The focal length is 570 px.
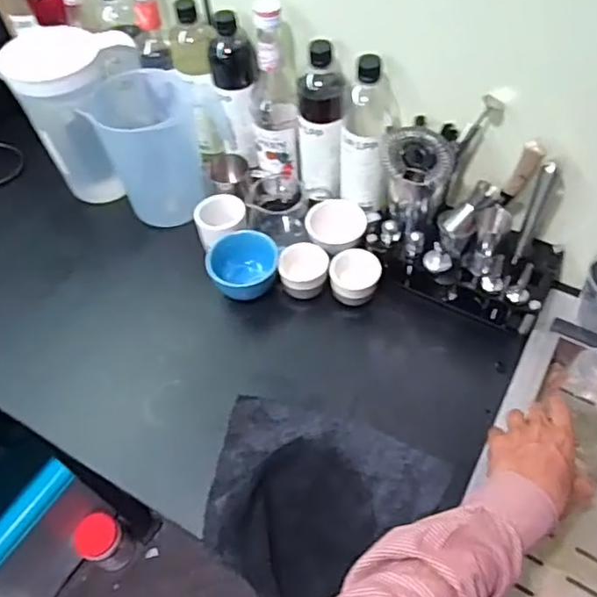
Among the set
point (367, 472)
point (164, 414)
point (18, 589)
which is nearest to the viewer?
point (367, 472)

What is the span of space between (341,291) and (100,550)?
0.981 m

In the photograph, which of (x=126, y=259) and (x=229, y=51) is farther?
(x=126, y=259)

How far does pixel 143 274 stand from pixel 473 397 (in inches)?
19.53

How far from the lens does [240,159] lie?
2.778ft

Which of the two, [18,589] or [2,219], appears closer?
[2,219]

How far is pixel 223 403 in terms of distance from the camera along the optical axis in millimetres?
745

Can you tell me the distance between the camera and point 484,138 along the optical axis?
67.7 cm

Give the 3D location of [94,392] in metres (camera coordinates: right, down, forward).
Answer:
(-0.256, 0.118, 0.740)

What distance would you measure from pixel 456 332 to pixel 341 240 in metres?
0.198

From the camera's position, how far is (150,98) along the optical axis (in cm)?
86.0

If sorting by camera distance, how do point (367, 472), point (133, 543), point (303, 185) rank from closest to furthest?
point (367, 472), point (303, 185), point (133, 543)

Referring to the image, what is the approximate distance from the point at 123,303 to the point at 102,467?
0.773 ft

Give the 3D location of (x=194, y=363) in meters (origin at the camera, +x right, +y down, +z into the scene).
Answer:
(-0.136, 0.084, 0.768)

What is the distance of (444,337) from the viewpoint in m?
0.753

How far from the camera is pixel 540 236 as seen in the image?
73.9cm

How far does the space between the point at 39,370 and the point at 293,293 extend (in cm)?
34.3

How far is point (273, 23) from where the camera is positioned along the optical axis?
664mm

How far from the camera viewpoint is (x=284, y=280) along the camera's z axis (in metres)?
0.768

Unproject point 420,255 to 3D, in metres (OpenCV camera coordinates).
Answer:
(0.162, -0.058, 0.738)

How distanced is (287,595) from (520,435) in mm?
283

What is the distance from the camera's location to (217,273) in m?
0.785
